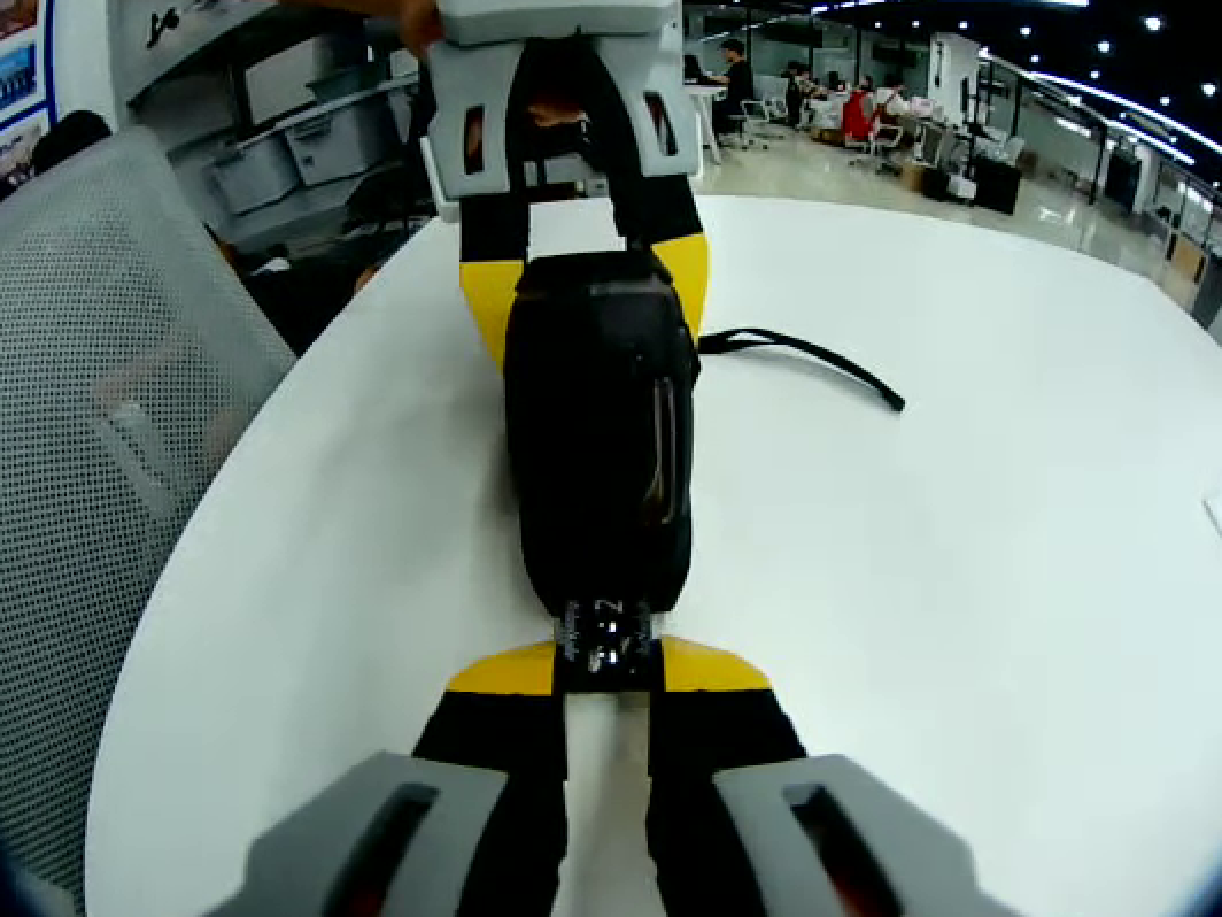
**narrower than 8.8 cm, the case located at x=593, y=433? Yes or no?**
Yes

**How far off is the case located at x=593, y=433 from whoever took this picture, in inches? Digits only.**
4.0

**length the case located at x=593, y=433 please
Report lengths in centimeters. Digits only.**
8.6

